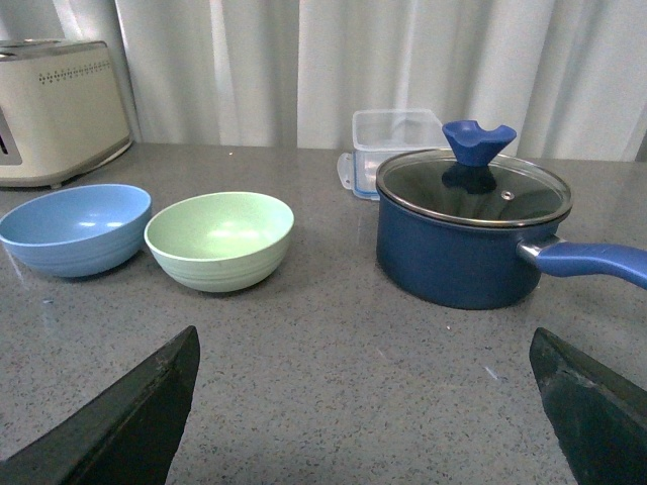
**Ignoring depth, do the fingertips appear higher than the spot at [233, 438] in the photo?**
Yes.

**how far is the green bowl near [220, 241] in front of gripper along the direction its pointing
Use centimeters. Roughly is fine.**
It's 29 centimeters.

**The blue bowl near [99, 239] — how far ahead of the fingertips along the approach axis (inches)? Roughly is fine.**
About 9 inches, forward only.

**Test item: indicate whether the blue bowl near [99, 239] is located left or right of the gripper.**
I'd say left.

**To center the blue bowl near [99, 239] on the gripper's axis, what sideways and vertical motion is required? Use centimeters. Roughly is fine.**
Shift 20 centimeters left and 10 centimeters down.

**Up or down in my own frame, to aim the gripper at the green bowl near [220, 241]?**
Move down.

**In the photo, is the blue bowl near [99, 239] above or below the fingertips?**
In the photo, the blue bowl near [99, 239] is above the fingertips.

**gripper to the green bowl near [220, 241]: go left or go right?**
Left, judging by the image.

